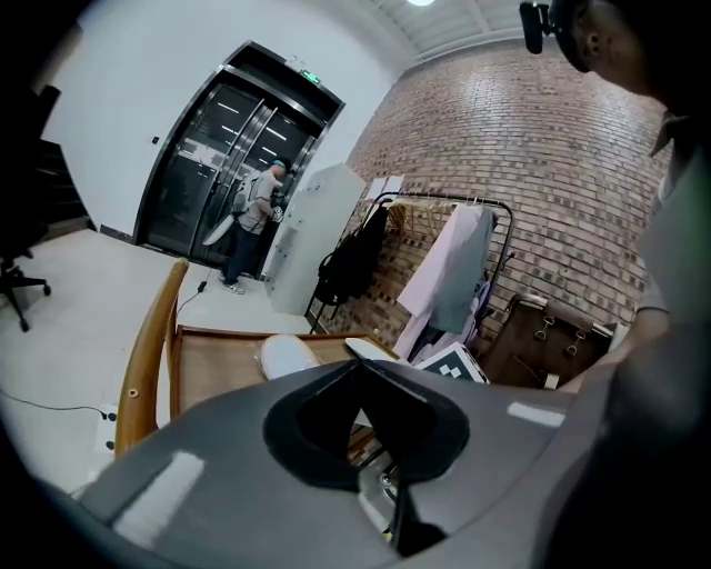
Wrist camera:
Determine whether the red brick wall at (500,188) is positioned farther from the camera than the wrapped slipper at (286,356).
Yes.

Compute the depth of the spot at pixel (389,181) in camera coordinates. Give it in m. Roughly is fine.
Looking through the camera, the spot at pixel (389,181) is about 1.59 meters away.

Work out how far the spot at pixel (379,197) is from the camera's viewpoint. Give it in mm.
The camera is separated from the spot at pixel (379,197) by 1305 millimeters.

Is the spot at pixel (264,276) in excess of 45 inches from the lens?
Yes.

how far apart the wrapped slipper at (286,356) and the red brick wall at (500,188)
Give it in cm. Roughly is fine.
Straight-line distance, the wrapped slipper at (286,356) to the red brick wall at (500,188): 144 centimeters.

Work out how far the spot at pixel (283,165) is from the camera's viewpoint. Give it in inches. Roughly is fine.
From the lens, the spot at pixel (283,165) is about 62 inches away.

